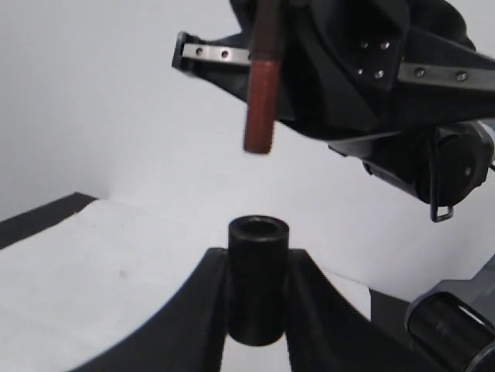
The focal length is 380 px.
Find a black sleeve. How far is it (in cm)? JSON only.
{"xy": [257, 271], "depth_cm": 10.0}
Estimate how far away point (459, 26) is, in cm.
18.2
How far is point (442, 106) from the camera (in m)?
0.16
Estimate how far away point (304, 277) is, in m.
0.10
